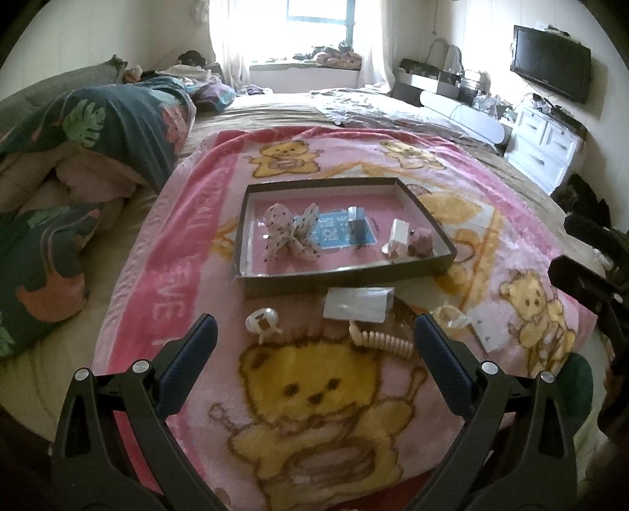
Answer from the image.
the white clip at (262, 324) z distance from camera	24.1 centimeters
the blue card at (338, 232) camera depth	38.1 centimeters
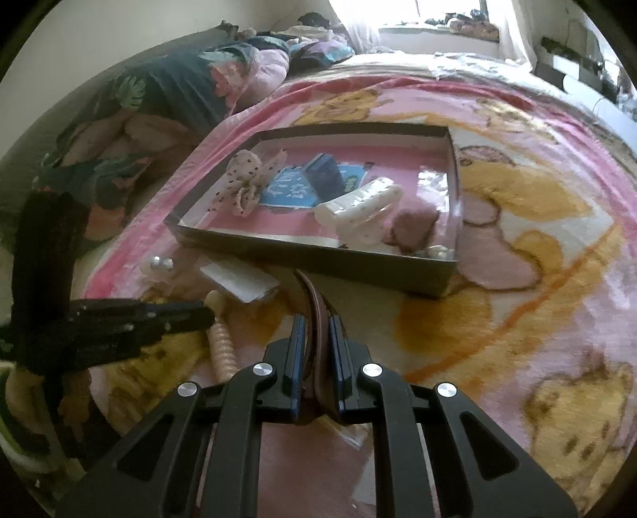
the dark brown curved clip at (314, 307) z distance from camera	12.4 centimeters
the ribbed length at (223, 346) camera depth	16.2 centimeters
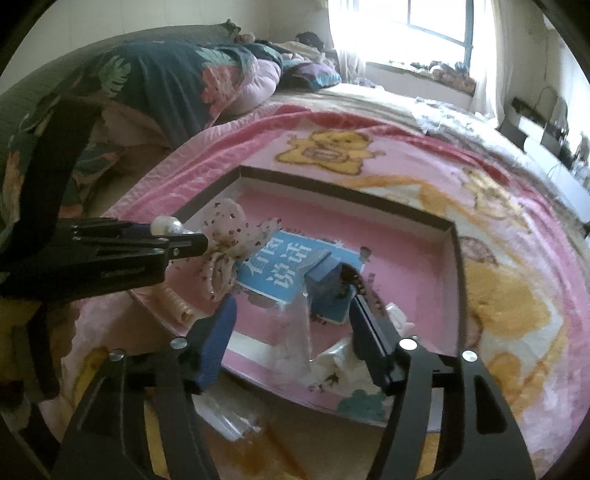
the spot at (291, 49) z distance from camera	155.0 centimeters
the blue card at (284, 270) camera depth	21.9 centimeters
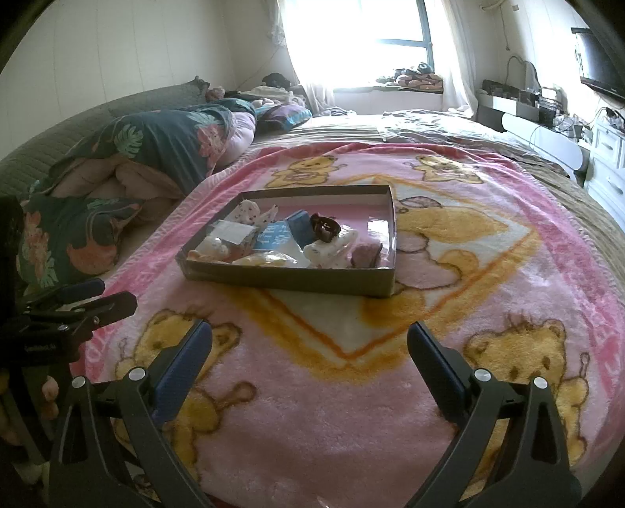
the rumpled floral duvet at (127, 166) z distance from camera	50.9 centimeters
the spot at (312, 463) camera depth	13.1 centimeters
